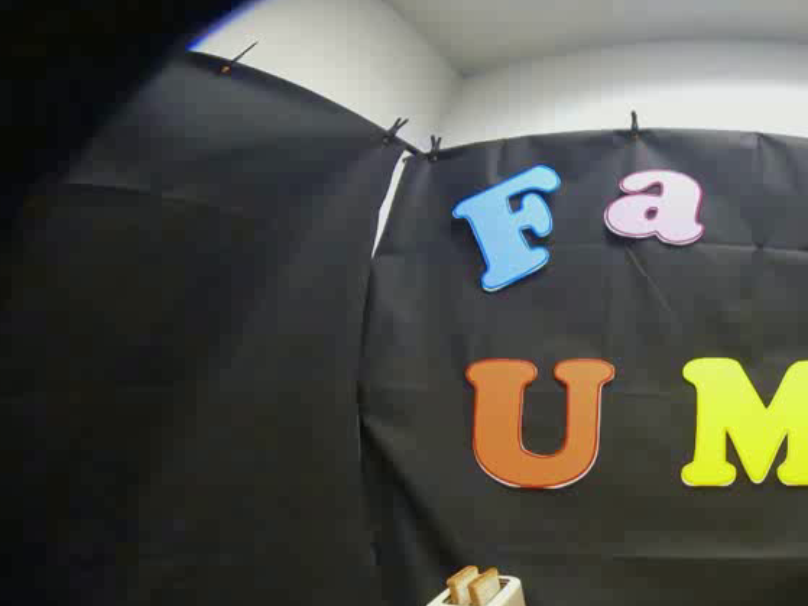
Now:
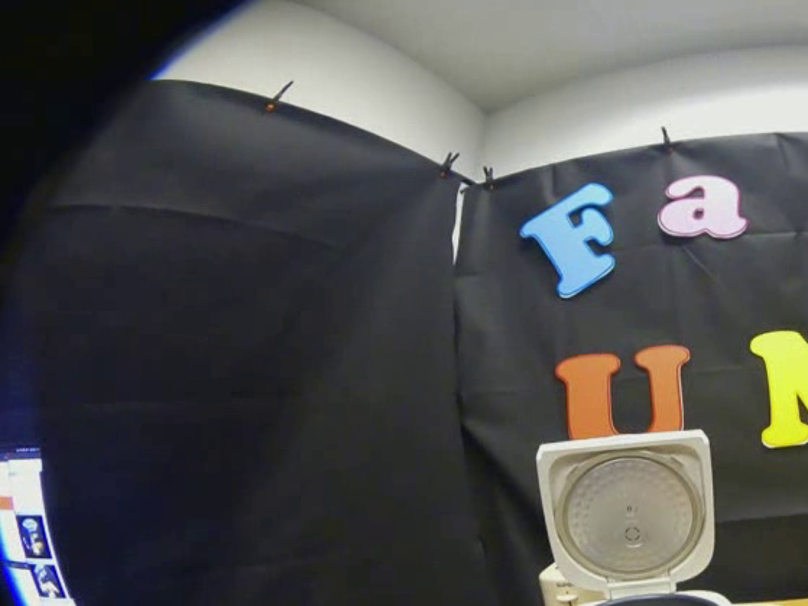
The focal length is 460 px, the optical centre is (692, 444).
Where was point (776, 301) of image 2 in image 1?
[720, 323]
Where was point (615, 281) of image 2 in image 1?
[545, 278]
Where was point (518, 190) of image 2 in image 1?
[462, 164]
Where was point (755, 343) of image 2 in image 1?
[689, 367]
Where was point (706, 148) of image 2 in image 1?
[675, 140]
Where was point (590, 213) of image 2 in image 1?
[532, 198]
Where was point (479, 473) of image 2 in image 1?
[375, 476]
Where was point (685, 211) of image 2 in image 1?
[637, 209]
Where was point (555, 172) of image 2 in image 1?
[505, 149]
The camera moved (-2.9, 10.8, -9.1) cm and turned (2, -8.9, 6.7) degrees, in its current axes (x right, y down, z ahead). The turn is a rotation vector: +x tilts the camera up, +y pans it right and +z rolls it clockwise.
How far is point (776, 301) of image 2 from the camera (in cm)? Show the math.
Same point in image 1: (720, 323)
Lens distortion: too large to triangulate
Depth ≈ 99.2 cm
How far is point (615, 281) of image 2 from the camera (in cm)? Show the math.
Same point in image 1: (545, 278)
Lens distortion: too large to triangulate
Depth ≈ 103.6 cm
